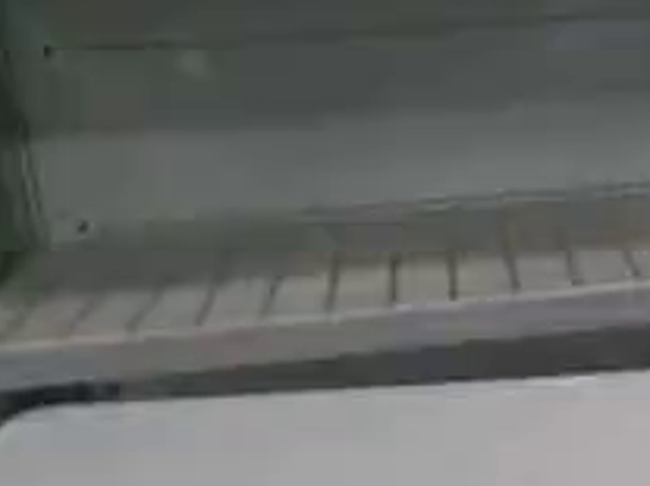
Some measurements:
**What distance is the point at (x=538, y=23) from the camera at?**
In camera coordinates, the point at (x=538, y=23) has a depth of 1.23 meters.

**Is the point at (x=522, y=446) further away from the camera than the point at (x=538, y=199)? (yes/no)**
no

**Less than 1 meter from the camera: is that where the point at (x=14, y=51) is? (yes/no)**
no

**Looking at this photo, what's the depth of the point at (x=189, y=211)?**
Relative to the camera, the point at (x=189, y=211) sits at a depth of 1.32 meters.

